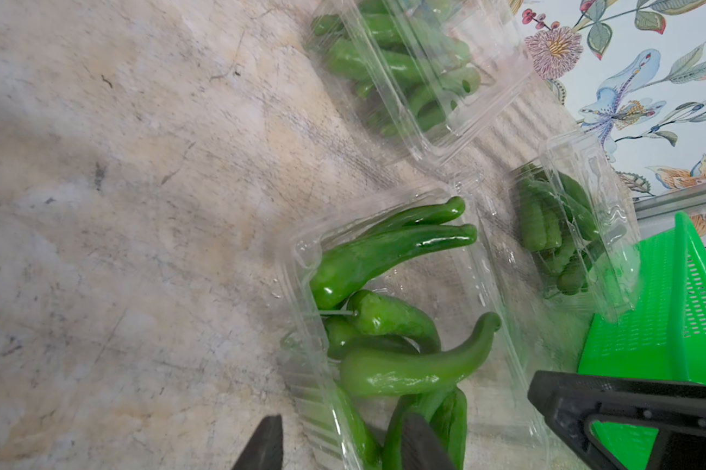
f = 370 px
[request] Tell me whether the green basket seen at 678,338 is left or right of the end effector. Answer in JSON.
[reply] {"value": "right"}
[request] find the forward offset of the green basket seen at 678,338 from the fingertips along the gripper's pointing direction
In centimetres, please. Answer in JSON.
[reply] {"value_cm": 17.4}
